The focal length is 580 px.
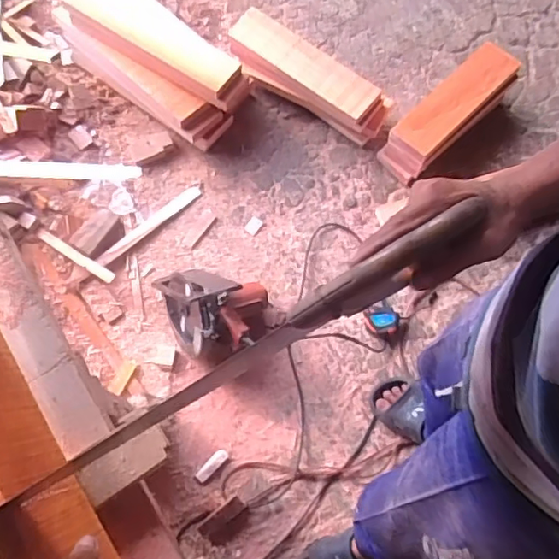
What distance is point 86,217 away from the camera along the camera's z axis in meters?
1.445

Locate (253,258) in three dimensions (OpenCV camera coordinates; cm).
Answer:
(-6.6, -5.3, 146.0)

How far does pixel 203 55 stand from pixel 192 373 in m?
0.801

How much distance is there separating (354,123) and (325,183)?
0.170 meters

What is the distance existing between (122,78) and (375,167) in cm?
70.0

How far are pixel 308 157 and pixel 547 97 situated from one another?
69.9cm

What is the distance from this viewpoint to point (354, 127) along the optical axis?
1.492 m

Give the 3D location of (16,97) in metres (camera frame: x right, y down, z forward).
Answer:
(-0.659, -0.457, 1.452)

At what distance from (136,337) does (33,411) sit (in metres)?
0.788

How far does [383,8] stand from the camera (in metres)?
1.702

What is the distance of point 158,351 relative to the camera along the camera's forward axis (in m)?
1.367

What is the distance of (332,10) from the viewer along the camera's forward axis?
1.695 m

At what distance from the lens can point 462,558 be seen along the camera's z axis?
26.83 inches

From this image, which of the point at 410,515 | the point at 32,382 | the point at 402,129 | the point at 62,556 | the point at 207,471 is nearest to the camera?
the point at 62,556

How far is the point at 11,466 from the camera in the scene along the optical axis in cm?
50.8

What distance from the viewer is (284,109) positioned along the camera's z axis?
1.585m

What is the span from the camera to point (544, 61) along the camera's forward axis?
64.79 inches

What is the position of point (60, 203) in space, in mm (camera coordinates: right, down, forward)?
(-544, -188, 1439)

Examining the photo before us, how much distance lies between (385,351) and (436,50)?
89.4 centimetres

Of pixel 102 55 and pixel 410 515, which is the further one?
pixel 102 55

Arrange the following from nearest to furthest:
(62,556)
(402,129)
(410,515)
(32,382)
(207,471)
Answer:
(62,556) → (32,382) → (410,515) → (207,471) → (402,129)

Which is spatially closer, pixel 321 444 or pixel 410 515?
pixel 410 515

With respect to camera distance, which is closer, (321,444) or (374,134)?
(321,444)
